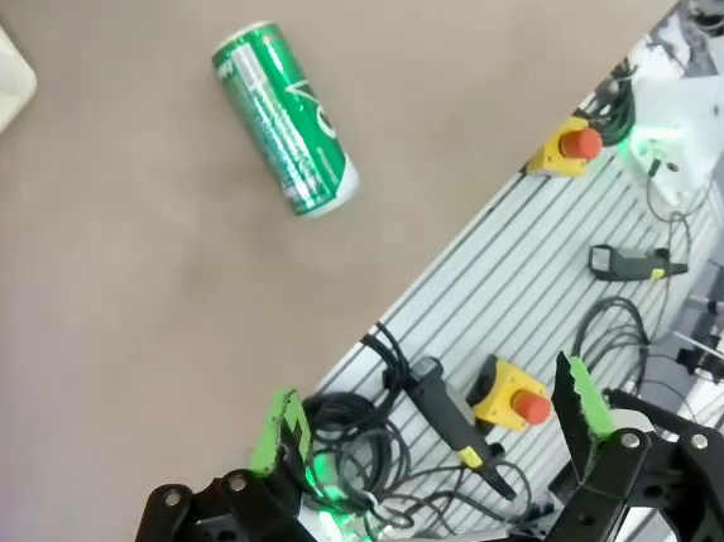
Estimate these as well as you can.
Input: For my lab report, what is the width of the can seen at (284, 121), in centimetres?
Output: 4.9 centimetres
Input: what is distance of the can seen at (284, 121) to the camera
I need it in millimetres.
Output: 277 millimetres
